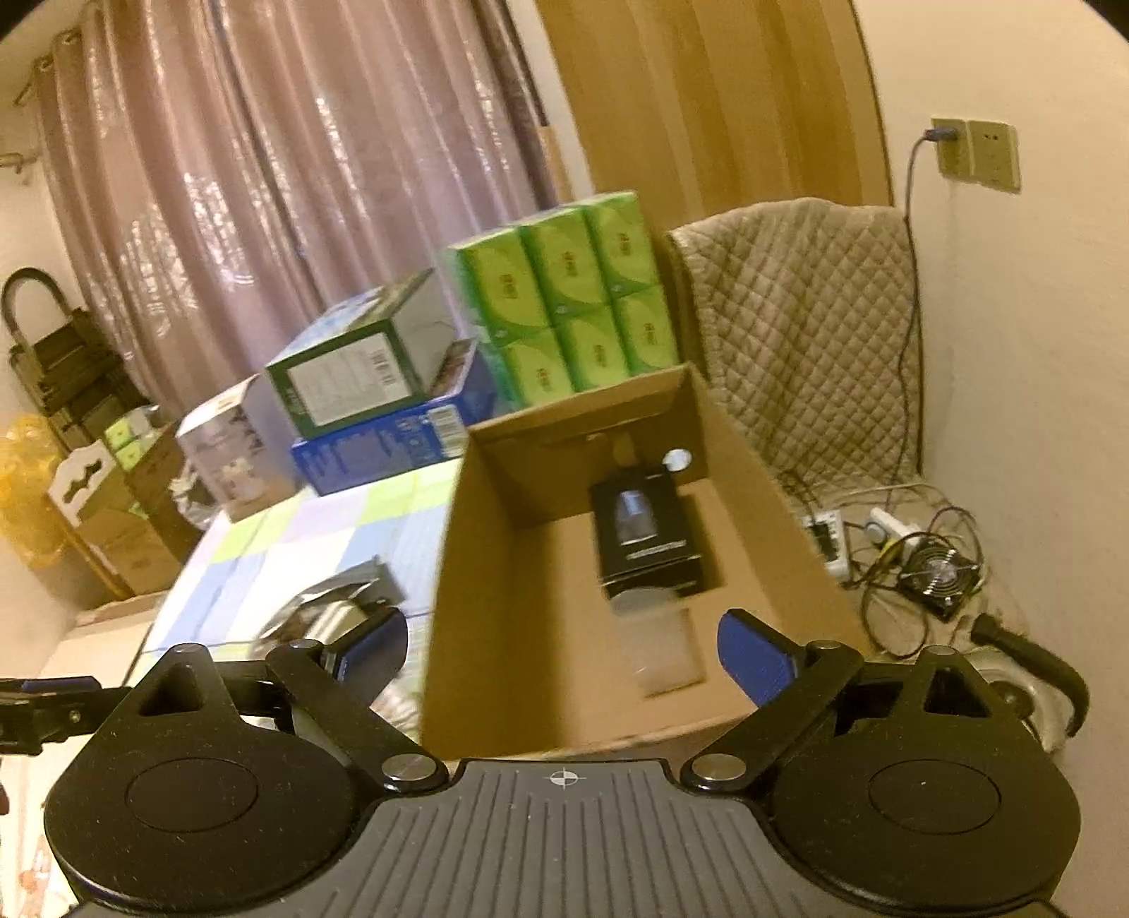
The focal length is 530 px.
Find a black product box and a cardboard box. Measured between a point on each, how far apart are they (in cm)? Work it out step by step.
Black product box: at (644, 540), depth: about 42.0 cm
Cardboard box: at (370, 358), depth: about 62.4 cm
Gap in the image plane: about 37.1 cm
Depth gap = 62.4 - 42.0 = 20.4 cm
Straight-line distance = sqrt(gap in the image plane^2 + depth gap^2) = sqrt(37.1^2 + 20.4^2) = 42.3 cm
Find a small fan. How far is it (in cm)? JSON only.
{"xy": [938, 578], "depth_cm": 64.2}
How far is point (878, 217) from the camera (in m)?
0.649
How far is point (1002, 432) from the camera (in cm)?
58.4
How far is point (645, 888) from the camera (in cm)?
3.9
